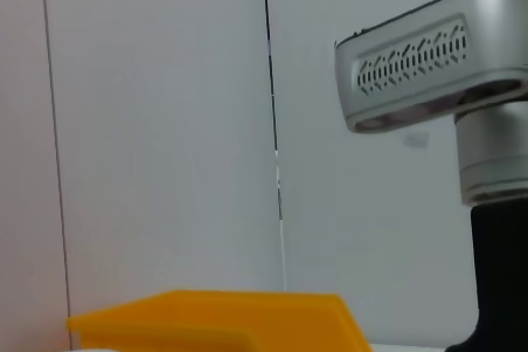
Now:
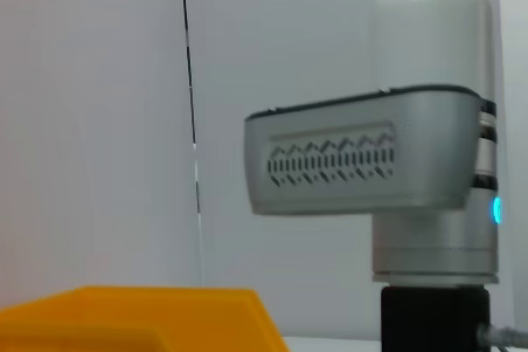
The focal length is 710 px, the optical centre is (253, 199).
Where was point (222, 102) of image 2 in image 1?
[304, 110]
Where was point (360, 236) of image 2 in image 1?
[444, 243]
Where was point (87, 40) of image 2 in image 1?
[175, 53]
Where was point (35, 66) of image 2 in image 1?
[129, 79]
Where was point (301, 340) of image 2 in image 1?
[388, 348]
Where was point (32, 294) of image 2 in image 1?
[125, 296]
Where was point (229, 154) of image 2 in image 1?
[311, 162]
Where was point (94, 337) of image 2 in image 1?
[188, 338]
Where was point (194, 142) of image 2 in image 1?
[276, 149]
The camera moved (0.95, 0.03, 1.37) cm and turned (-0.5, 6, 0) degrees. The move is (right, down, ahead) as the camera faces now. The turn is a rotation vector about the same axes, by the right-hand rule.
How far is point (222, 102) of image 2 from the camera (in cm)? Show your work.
In image 1: (304, 110)
Lens distortion: small
With the camera's turn undone = (304, 110) rotated by (0.5, -6, 0) degrees = (230, 104)
Parallax in x = 230 - 222 = 8 px, too small to triangulate
Depth by eye ≈ 94.3 cm
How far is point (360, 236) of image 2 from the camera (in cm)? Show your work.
In image 1: (444, 243)
Lens distortion: small
With the camera's turn undone = (444, 243) rotated by (0.5, -6, 0) degrees = (366, 236)
Parallax in x = 366 - 360 = 6 px, too small to triangulate
Depth by eye ≈ 87.7 cm
